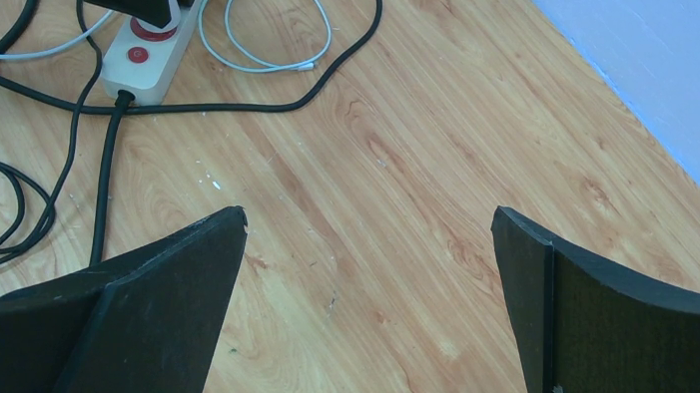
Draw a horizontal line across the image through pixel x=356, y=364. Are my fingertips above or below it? Above
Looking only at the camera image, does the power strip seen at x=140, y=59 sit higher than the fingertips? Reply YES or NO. YES
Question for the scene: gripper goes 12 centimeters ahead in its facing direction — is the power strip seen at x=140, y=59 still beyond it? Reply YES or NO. YES
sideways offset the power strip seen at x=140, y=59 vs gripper Left by 19.9 centimeters
